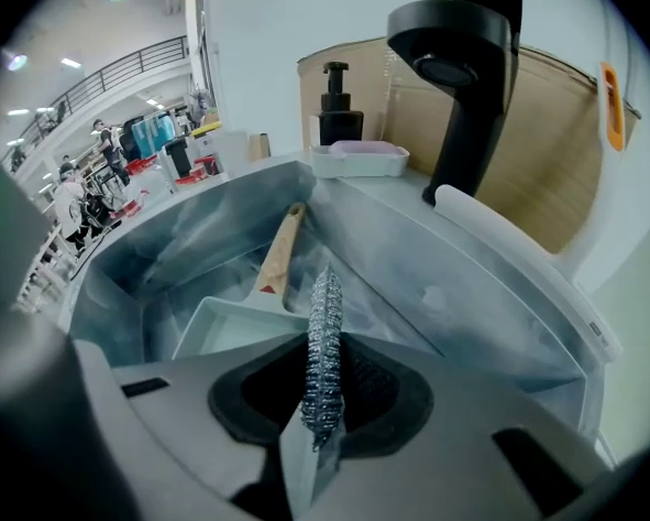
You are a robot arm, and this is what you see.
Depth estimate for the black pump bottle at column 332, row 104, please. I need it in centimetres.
~18.0 centimetres
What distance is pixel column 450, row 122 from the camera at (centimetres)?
~9.2 centimetres
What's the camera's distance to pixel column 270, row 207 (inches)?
~10.0 inches
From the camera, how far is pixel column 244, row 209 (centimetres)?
~22.9 centimetres
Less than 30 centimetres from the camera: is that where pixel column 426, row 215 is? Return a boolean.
True
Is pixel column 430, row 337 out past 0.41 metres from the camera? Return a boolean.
False
